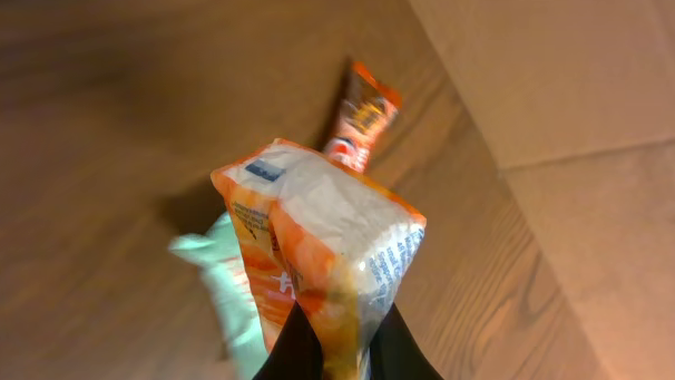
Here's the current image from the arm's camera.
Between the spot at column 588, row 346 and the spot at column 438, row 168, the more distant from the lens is the spot at column 588, row 346.
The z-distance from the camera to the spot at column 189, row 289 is 9 inches.
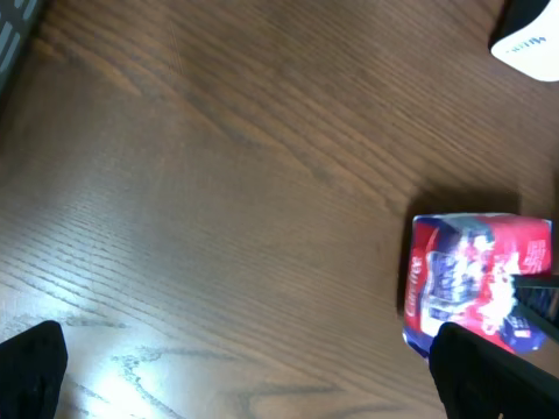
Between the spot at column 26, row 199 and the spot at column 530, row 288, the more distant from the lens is the spot at column 530, row 288.
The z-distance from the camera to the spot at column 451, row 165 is 15 inches.
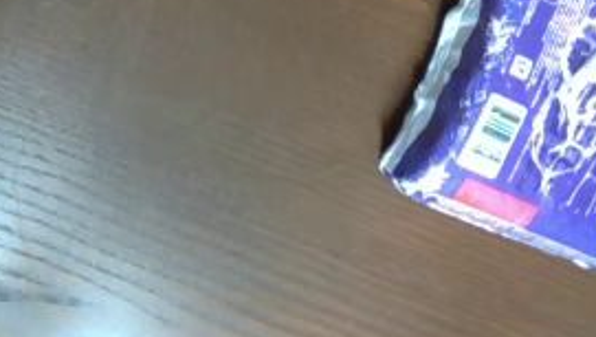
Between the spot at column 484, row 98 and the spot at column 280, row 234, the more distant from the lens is the spot at column 280, row 234.
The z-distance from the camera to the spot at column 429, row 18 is 13 inches.
